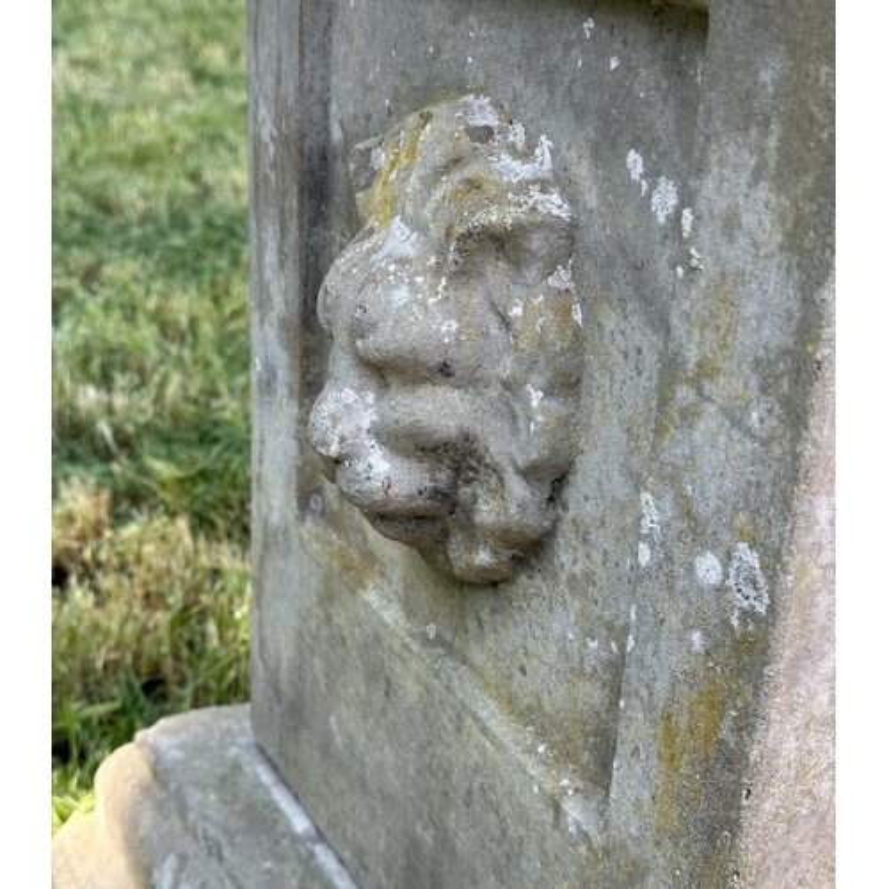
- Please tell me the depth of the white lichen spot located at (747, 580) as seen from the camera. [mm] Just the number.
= 714
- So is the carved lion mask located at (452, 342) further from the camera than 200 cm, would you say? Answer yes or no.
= No.
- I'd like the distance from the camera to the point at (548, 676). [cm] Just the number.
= 86.1
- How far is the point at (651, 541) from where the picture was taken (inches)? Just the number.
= 29.9
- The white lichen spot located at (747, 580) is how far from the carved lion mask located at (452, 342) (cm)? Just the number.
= 16.4
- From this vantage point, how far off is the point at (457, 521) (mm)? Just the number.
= 869
